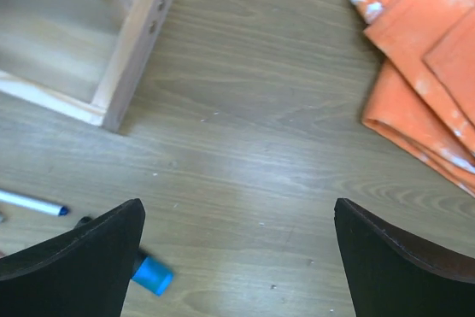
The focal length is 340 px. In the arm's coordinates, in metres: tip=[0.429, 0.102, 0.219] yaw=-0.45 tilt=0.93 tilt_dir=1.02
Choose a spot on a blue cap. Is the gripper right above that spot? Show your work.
Blue cap: at (155, 276)
Where the gripper would land: (219, 192)
Error right in the image ≈ -0.063 m
Error up in the image ≈ -0.079 m
Image right, in the arm's axes = (cos(yaw), sin(yaw)) = (cos(-0.45), sin(-0.45)) = (0.900, -0.435)
Image up, in the arm's axes = (-sin(yaw), cos(yaw)) = (0.435, 0.900)
Move = error right × image right + error up × image up = -0.063 × (0.900, -0.435) + (-0.079) × (0.435, 0.900) = (-0.091, -0.044) m
Target = tip + move = (0.429, 0.102) + (-0.091, -0.044) = (0.338, 0.058) m
Length of the move = √((-0.091)² + (-0.044)²) = 0.101 m
Lined up (within 0.02 m)? 0.101 ≥ 0.02, so no
